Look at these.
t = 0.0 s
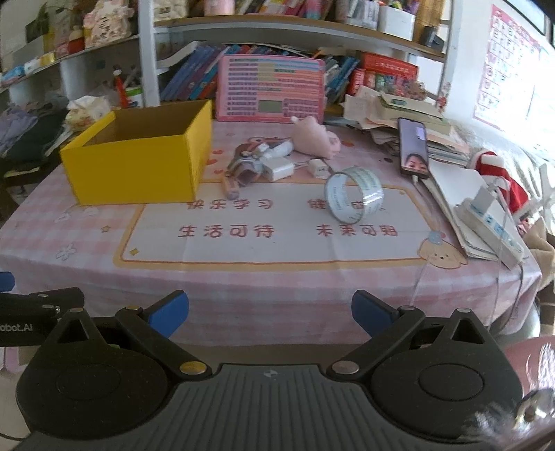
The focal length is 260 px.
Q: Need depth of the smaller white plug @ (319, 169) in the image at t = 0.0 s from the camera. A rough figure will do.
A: 49cm
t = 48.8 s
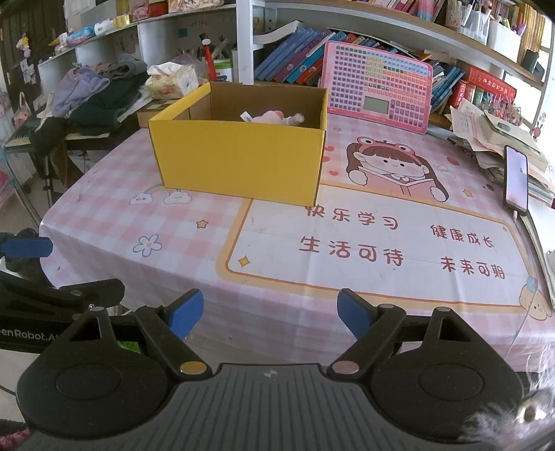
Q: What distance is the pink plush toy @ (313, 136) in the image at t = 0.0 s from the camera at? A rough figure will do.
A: 53cm
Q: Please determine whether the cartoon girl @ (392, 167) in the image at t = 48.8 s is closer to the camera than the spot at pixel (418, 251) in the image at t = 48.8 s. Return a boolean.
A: false
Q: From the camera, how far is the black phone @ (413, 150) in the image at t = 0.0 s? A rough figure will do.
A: 53cm
